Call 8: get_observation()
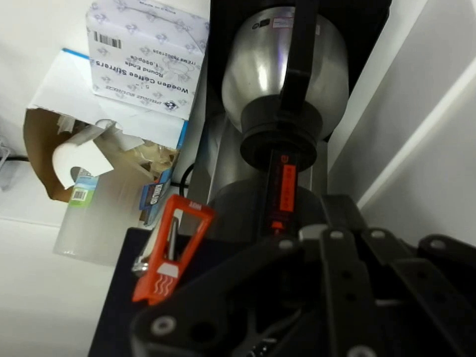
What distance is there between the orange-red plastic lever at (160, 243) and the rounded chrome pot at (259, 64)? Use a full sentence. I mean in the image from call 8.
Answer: The distance separating the orange-red plastic lever at (160, 243) and the rounded chrome pot at (259, 64) is roughly 28.7 centimeters.
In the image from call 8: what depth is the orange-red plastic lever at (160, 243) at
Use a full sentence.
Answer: The scene depth at the orange-red plastic lever at (160, 243) is 19.9 centimeters.
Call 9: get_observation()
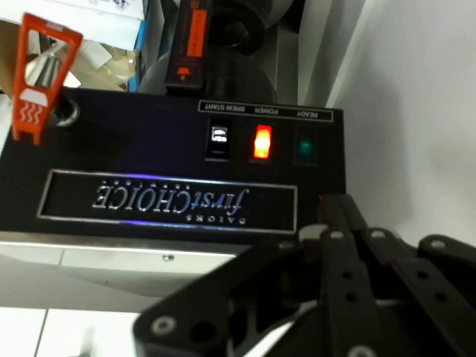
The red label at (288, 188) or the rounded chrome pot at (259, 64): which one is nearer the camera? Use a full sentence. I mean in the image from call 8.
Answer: When the red label at (288, 188) and the rounded chrome pot at (259, 64) are compared by distance to the camera, the closer is the red label.
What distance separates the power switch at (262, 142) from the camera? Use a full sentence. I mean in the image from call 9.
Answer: From the lens, the power switch at (262, 142) is about 23.9 centimeters away.
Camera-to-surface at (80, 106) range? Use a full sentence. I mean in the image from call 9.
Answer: The distance between the lens and the surface at (80, 106) is 24.6 centimeters.
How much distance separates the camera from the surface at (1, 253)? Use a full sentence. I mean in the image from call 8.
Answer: The estimated depth of the surface at (1, 253) from the camera is 82.4 centimeters.
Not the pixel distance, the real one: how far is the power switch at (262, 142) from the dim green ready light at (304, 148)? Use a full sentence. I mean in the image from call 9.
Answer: In the real scene, the power switch at (262, 142) and the dim green ready light at (304, 148) are separated by 2.9 centimeters, point to point.
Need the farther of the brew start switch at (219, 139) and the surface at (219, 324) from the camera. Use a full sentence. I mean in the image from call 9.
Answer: Out of the brew start switch at (219, 139) and the surface at (219, 324), the one further from the camera is the brew start switch at (219, 139).
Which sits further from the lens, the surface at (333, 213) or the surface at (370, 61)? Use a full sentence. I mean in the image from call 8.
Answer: From the camera's viewpoint, the farther of the surface at (370, 61) and the surface at (333, 213) is the surface at (370, 61).
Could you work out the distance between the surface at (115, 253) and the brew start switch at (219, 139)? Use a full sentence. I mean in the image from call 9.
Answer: The distance of the surface at (115, 253) from the brew start switch at (219, 139) is about 9.3 centimeters.
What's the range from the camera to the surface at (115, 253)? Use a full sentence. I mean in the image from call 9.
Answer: In camera coordinates, the surface at (115, 253) has a depth of 21.8 centimeters.
